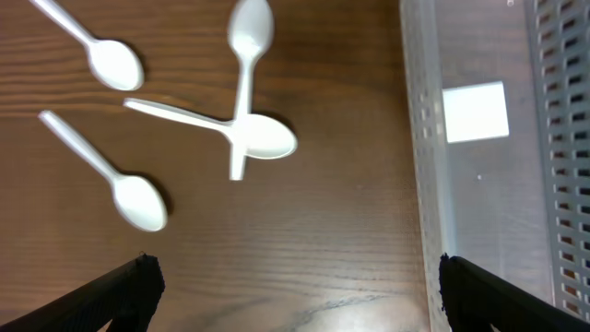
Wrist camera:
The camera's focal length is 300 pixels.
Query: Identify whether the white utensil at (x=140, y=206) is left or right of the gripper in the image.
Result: Left.
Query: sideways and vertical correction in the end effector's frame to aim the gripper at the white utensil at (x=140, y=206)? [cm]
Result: Shift 14.3 cm to the left and 8.1 cm down.
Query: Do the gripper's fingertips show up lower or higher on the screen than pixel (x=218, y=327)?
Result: In the camera image, the gripper's fingertips appear higher than pixel (x=218, y=327).
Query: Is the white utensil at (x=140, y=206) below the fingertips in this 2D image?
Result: No.
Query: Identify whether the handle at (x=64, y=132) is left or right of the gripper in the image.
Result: Left.
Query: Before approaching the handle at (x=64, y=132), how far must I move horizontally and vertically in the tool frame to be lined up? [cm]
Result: To center the handle at (x=64, y=132) on the tool axis, the gripper moves 22.5 cm to the left and 2.5 cm down.
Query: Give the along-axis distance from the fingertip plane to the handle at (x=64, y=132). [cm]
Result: That'd be 20.1 cm.
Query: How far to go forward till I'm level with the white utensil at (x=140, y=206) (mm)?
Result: 158 mm or so.
